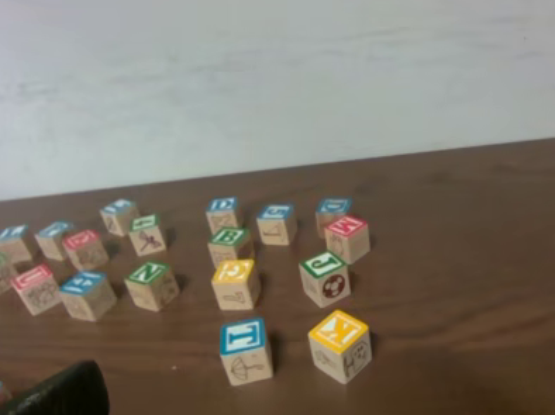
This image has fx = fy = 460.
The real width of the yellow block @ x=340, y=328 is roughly 1.1 inches.
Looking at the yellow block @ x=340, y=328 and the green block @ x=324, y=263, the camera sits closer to the yellow block.
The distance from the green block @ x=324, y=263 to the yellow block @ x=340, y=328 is 3.0 inches.
